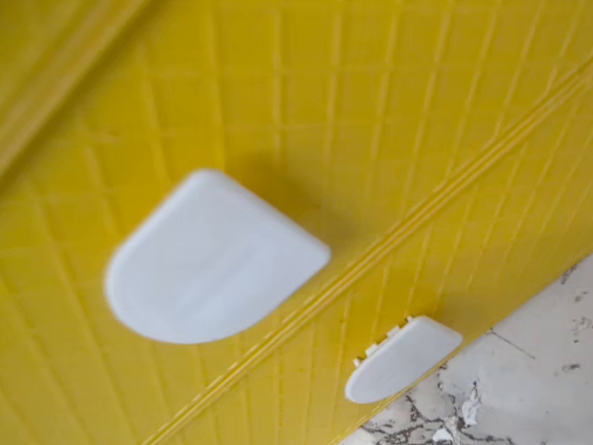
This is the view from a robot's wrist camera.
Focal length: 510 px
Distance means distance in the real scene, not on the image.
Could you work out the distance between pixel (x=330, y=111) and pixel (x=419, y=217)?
I get 3.8 centimetres.
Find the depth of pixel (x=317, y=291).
That's 12.6 centimetres.
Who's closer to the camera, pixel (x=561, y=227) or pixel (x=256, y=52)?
It looks like pixel (x=256, y=52) is nearer.
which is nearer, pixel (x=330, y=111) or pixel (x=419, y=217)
That's pixel (x=330, y=111).
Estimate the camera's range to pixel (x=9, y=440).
About 12.9 centimetres.
